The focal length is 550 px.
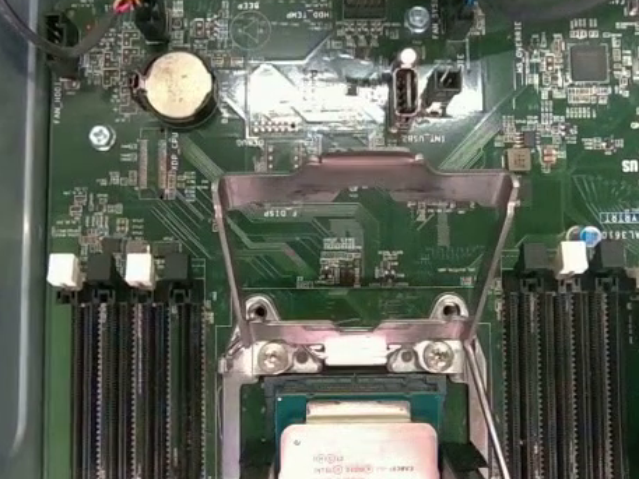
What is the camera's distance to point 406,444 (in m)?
0.14

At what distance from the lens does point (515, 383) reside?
0.16 meters

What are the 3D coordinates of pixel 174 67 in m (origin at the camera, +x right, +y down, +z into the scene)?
(-0.042, -0.050, 0.163)

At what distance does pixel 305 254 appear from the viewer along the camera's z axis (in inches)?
6.46

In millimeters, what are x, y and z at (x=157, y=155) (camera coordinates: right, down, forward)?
(-49, -25, 167)

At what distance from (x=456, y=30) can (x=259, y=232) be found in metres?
0.08

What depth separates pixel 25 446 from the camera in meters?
0.15

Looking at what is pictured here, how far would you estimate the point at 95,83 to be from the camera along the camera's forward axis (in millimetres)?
169

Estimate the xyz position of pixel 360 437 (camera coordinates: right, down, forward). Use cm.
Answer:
(1.1, 5.2, 14.2)

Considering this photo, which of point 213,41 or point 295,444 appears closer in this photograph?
point 295,444

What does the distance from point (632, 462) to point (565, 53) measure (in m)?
0.12

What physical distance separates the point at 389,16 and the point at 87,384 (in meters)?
0.14

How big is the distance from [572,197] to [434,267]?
0.154 ft

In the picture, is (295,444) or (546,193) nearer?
(295,444)

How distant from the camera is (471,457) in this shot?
135 millimetres

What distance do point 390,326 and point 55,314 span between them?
0.10 m

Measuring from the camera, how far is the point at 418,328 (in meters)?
0.16

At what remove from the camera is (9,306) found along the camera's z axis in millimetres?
150

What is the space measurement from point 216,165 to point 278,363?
6.1cm

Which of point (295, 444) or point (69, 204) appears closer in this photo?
point (295, 444)

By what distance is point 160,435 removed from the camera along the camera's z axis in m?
0.16
